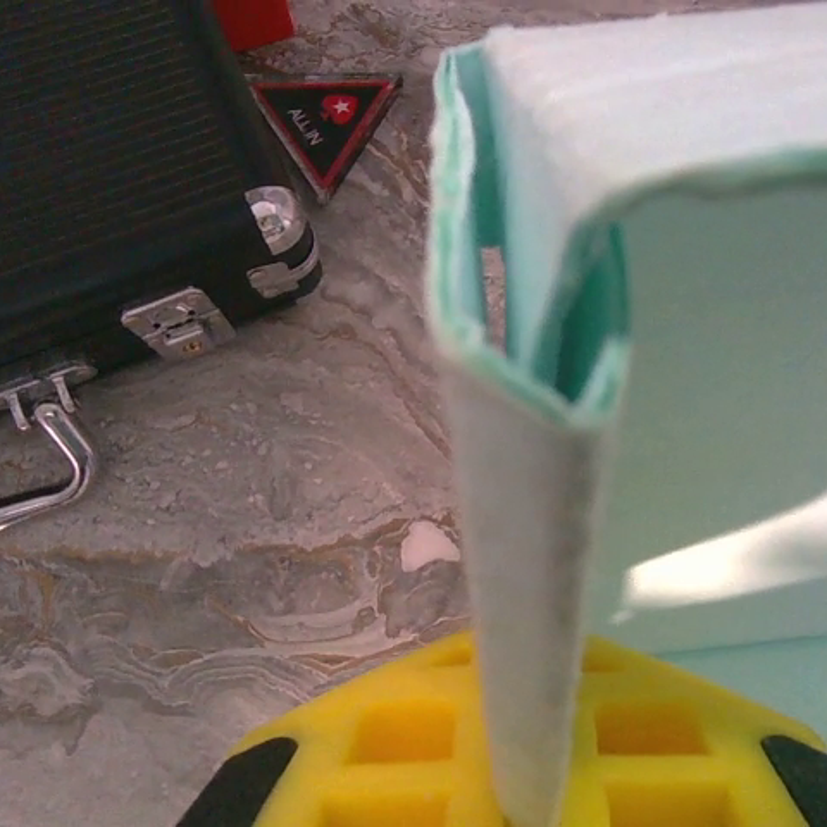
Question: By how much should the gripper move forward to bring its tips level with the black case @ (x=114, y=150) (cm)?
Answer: Approximately 15.5 cm.

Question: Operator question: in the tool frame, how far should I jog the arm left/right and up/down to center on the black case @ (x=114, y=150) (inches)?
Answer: The gripper should go 5.1 in to the left and 2.2 in up.

